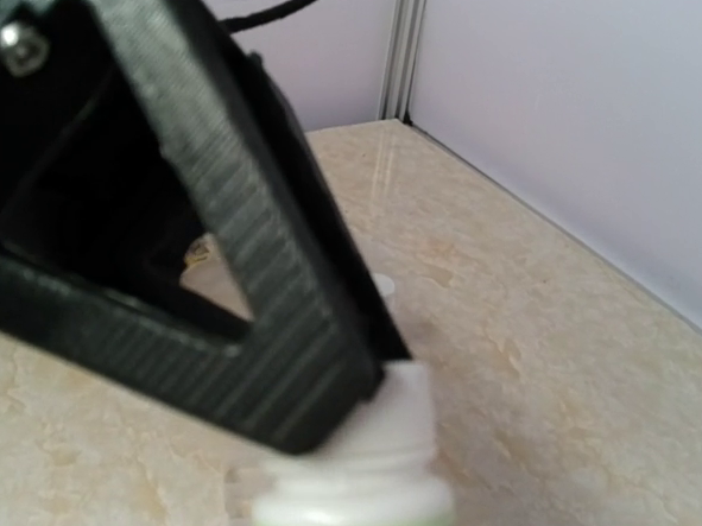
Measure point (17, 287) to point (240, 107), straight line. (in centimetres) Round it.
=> approximately 4 centimetres
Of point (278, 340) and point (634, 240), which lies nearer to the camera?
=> point (278, 340)
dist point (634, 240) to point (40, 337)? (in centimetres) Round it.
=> approximately 68 centimetres
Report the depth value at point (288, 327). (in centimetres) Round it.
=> approximately 7 centimetres
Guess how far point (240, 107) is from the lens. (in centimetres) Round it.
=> approximately 8 centimetres
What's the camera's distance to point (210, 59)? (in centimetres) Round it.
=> approximately 7 centimetres
